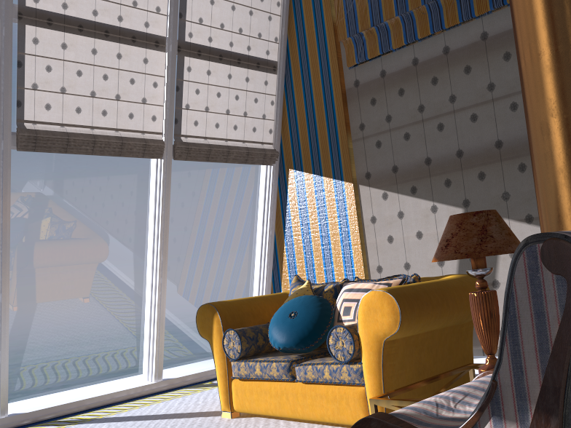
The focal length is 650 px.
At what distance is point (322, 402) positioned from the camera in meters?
3.83

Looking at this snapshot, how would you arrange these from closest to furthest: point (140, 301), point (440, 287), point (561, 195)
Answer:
1. point (561, 195)
2. point (440, 287)
3. point (140, 301)

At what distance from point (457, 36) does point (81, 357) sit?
82.5 feet

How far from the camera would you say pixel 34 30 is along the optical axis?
4973mm

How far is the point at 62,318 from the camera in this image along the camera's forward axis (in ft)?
87.9

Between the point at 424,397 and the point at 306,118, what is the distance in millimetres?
3784

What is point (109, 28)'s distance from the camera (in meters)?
5.43

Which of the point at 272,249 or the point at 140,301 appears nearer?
the point at 272,249

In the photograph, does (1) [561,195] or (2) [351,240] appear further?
(2) [351,240]

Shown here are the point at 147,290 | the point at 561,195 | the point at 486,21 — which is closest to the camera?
the point at 561,195

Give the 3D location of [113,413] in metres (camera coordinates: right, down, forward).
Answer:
(-1.39, 1.62, 5.12)

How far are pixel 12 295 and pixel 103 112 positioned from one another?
74.4 ft

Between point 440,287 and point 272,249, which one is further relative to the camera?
point 272,249

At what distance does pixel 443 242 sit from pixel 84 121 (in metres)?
3.41

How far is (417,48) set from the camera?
5.85 m

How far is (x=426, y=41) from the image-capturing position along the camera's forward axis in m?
5.79

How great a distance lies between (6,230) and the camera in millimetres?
4914

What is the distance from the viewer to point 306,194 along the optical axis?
6.74m

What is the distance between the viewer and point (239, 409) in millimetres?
4389

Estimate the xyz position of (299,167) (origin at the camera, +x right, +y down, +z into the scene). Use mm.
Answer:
(147, -482, 6801)

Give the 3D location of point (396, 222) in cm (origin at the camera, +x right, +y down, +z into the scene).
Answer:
(103, 8, 601)

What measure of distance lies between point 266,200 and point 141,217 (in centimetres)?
2340

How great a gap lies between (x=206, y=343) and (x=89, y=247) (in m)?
7.29
